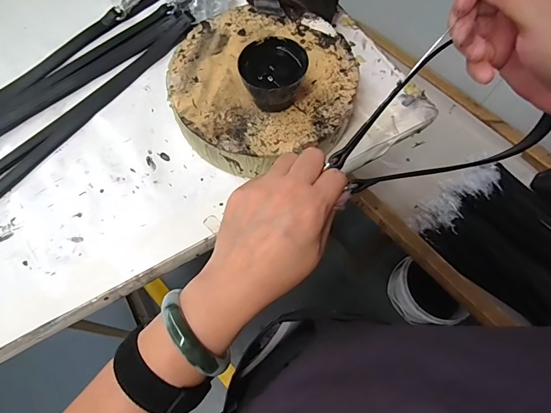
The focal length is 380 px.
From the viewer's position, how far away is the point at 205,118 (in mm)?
369

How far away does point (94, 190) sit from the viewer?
1.298ft

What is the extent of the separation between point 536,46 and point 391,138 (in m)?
0.194

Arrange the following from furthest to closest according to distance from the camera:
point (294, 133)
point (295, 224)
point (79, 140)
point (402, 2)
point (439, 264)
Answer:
point (402, 2)
point (439, 264)
point (79, 140)
point (294, 133)
point (295, 224)

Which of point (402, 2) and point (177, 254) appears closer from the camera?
point (177, 254)

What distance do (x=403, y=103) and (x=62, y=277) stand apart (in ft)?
1.363

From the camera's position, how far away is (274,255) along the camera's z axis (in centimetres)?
25.2

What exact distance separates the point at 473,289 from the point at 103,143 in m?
0.722

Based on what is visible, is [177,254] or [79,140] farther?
[79,140]

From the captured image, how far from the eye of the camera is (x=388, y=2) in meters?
0.937

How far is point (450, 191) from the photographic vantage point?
879 millimetres

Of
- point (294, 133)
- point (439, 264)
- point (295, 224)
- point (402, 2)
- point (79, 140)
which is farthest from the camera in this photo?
point (402, 2)

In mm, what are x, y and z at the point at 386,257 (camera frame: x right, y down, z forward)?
(372, 171, 1310)

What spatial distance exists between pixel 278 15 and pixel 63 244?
34.2 centimetres

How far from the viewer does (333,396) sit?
208 millimetres

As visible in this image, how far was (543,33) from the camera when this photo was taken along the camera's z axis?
23.3 cm

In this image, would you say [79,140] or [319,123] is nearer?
[319,123]

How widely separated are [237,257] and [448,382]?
5.38 inches

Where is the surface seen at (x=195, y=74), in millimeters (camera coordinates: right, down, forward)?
(-86, -142, 389)

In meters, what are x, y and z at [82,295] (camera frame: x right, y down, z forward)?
(-0.187, 0.086, 0.357)

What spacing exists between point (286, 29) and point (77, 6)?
0.300m

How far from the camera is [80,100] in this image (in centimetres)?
43.6

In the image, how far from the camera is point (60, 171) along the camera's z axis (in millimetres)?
403
